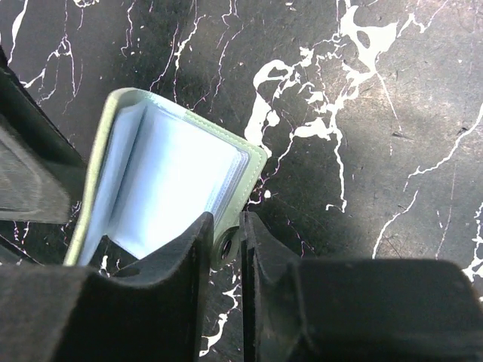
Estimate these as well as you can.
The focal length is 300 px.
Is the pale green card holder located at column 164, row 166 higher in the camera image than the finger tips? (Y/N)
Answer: Y
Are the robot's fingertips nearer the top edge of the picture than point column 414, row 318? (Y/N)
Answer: Y
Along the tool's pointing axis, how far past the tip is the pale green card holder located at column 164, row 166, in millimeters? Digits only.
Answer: 42
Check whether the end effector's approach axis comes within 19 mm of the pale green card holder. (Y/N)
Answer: N
